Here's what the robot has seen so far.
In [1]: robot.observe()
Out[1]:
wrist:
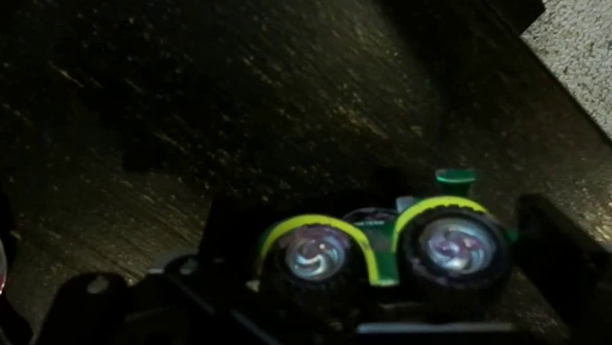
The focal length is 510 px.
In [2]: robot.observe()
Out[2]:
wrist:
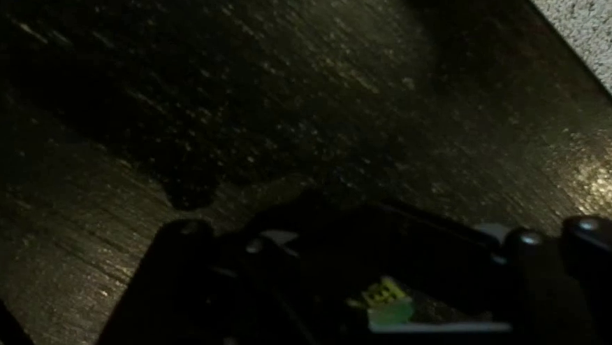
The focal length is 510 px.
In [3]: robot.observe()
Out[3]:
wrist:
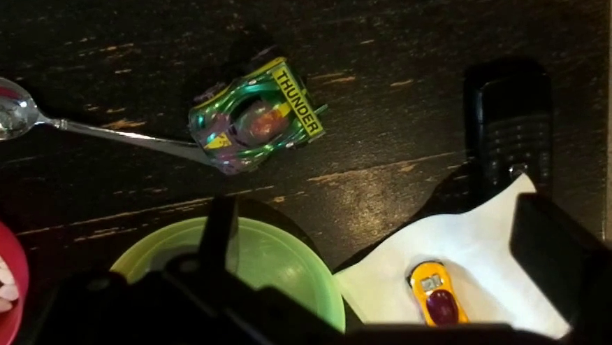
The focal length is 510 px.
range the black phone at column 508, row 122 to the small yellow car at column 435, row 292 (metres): 0.135
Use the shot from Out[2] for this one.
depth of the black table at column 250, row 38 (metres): 0.157
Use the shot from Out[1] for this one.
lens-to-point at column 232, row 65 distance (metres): 0.166
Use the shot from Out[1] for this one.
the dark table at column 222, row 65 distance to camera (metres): 0.165
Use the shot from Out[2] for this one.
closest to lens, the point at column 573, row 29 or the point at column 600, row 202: point at column 600, row 202
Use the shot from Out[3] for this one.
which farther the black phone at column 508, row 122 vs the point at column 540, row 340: black phone at column 508, row 122
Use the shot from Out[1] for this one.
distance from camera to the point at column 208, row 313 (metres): 0.099
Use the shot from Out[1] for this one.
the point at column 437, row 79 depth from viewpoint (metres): 0.185
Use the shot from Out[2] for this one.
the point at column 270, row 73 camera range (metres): 0.162
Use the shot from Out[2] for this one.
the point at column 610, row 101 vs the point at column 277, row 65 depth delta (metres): 0.041
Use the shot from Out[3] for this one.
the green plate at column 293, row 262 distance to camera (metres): 0.384
